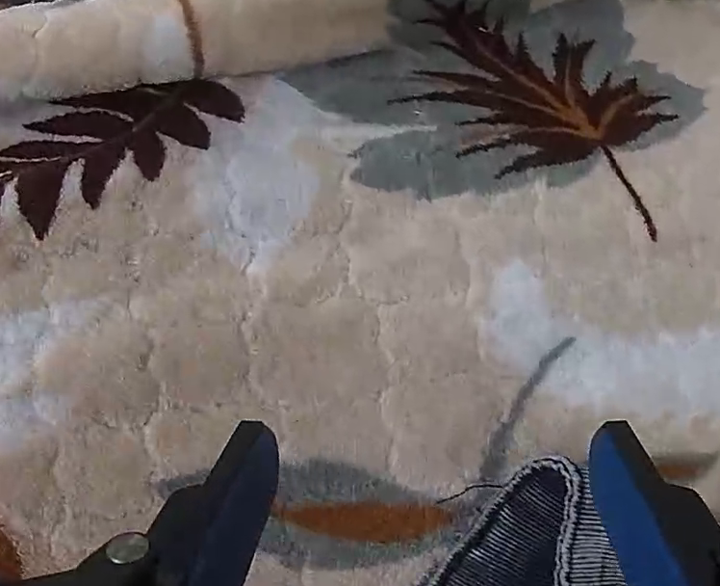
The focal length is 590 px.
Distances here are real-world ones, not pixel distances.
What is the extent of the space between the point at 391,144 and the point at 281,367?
8.5 cm

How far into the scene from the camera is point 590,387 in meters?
0.17

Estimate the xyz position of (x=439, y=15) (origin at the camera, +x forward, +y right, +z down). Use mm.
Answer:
(205, 28, -105)

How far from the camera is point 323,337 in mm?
172

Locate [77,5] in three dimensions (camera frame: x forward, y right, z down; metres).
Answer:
(0.167, -0.098, -0.095)

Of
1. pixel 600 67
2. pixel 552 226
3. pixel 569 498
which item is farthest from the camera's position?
pixel 600 67

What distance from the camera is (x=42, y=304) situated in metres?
0.16

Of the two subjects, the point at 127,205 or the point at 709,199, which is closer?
the point at 127,205

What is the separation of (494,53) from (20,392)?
20.7cm

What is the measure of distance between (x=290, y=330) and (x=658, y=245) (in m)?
0.14

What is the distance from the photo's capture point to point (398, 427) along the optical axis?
166mm

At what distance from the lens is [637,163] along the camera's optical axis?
212mm

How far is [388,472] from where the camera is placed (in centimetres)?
16.0

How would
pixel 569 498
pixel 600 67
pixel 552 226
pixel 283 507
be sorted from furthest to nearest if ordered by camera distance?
pixel 600 67
pixel 552 226
pixel 283 507
pixel 569 498

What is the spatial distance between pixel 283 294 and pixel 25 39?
4.89 inches

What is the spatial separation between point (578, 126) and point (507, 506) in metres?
0.15

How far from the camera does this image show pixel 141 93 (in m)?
0.19

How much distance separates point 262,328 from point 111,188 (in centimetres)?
6.7

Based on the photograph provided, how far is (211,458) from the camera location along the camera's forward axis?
0.508 feet

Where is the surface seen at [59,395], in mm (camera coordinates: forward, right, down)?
(152, -86, 29)

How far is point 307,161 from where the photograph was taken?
19.2 centimetres

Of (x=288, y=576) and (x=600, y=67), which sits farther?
(x=600, y=67)

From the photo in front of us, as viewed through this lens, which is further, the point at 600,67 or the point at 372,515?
the point at 600,67
